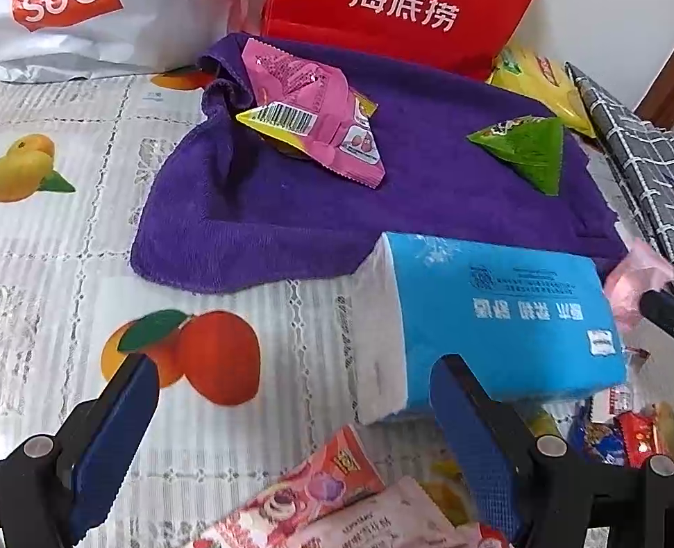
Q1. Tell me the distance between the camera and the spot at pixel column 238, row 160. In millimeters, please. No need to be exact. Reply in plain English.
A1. Looks like 270 mm.

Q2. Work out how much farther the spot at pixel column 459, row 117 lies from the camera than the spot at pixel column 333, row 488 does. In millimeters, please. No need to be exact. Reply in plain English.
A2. Something like 206 mm.

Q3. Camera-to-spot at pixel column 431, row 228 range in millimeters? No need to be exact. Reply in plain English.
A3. 291 mm, roughly.

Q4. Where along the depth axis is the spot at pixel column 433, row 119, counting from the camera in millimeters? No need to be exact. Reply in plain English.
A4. The depth is 365 mm.

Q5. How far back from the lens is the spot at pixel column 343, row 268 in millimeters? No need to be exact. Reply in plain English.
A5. Somewhere near 241 mm.

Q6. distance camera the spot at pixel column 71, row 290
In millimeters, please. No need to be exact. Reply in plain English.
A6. About 201 mm.

